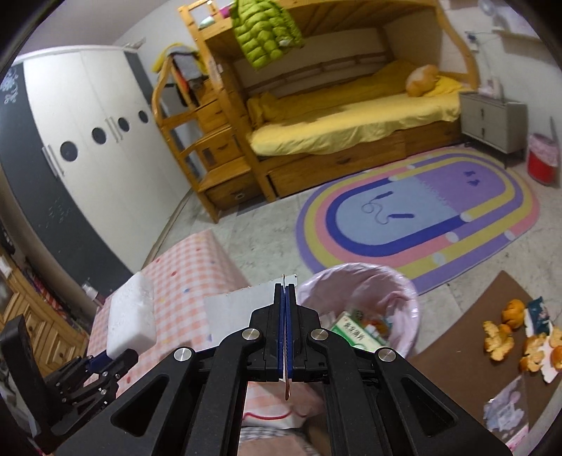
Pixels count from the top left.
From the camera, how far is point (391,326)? 42.2cm.
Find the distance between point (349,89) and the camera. 181.3cm.
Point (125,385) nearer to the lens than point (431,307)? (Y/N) Y.
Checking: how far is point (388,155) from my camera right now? 122.4cm.
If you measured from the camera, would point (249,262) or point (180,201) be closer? Point (249,262).
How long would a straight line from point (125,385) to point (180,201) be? 216.9cm.
